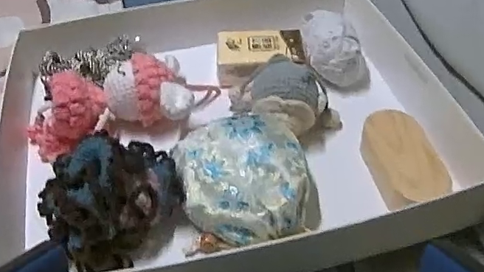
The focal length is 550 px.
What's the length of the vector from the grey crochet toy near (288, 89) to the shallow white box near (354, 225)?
It comes to 0.124 meters.
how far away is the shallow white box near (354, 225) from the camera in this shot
Somewhere near 0.298 meters.
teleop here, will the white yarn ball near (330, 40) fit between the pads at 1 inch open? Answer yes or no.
No
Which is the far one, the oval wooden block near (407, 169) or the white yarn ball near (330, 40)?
The white yarn ball lies farther out.
